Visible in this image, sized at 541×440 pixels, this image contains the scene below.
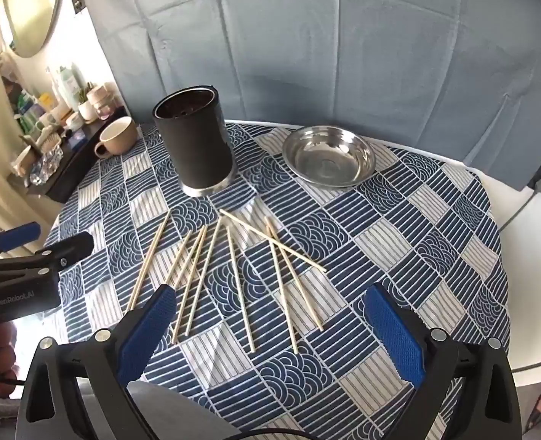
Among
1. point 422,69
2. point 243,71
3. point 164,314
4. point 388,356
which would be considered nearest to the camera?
point 164,314

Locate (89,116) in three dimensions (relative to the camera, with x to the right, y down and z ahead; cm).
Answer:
(-54.9, -31.7, 50.5)

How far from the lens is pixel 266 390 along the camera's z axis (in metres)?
0.232

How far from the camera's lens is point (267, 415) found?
0.212 m

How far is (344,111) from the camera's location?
0.421 meters

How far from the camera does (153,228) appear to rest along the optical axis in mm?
374

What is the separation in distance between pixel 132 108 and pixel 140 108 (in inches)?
1.32

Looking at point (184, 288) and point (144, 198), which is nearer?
point (184, 288)

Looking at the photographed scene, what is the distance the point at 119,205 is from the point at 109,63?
16.20 inches

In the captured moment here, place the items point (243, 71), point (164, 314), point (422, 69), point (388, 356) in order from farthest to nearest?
point (243, 71)
point (422, 69)
point (388, 356)
point (164, 314)

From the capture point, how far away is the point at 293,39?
0.322 m

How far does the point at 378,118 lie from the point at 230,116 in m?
0.333

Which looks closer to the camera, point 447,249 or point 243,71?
point 447,249

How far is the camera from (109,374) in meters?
0.047

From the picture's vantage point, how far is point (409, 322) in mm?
76

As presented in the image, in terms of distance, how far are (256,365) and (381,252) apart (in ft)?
0.785

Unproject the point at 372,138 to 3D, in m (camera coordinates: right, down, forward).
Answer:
(0.222, -0.175, 0.455)

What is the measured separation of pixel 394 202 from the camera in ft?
1.231

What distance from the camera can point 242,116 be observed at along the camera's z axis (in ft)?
1.664

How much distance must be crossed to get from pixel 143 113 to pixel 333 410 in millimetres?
780

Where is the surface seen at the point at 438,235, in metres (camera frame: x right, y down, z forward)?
(0.291, 0.027, 0.331)

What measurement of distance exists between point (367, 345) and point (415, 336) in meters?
0.233

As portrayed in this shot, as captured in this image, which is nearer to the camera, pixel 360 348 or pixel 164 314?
pixel 164 314
